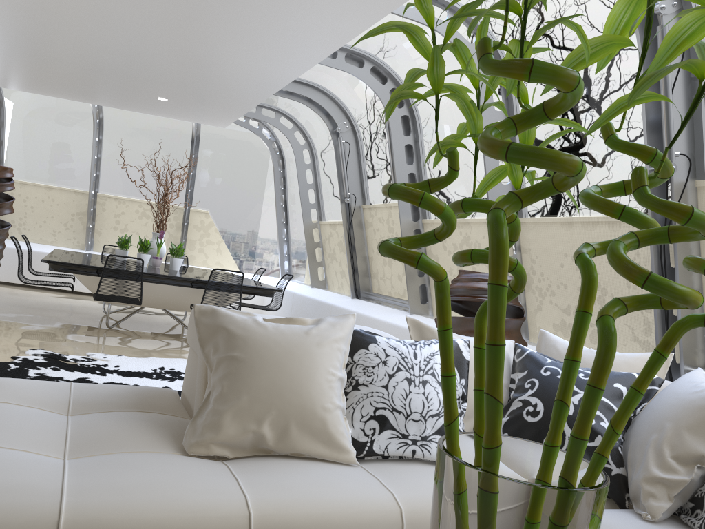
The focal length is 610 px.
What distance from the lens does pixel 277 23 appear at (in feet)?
15.4

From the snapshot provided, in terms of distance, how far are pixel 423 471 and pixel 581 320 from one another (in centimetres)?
141

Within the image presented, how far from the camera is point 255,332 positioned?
212 cm

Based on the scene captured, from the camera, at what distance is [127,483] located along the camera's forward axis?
63.5 inches

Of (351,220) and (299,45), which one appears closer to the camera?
(299,45)

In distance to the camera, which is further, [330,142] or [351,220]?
[330,142]

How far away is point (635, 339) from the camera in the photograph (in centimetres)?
410

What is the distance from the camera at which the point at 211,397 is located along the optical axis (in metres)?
2.08

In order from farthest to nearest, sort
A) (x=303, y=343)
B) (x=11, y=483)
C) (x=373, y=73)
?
(x=373, y=73) → (x=303, y=343) → (x=11, y=483)

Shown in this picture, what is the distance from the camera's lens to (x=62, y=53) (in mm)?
6415

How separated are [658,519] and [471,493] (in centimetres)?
154

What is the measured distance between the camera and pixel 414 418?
2152 mm

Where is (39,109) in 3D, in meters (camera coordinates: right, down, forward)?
(-5.03, -2.49, 9.82)

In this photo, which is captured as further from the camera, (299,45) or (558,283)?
(299,45)

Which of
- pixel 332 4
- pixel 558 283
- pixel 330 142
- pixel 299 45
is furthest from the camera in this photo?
pixel 330 142

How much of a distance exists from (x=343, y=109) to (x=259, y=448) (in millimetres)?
6099

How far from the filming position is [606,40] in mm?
848

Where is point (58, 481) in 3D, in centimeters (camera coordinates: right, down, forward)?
(-76, 56, 157)

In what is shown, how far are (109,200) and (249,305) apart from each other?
13.5 ft

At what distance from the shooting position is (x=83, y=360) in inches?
204

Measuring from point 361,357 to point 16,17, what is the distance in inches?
202

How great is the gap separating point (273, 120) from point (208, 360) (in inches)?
283

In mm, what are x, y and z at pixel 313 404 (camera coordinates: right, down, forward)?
(-128, 462, 2014)
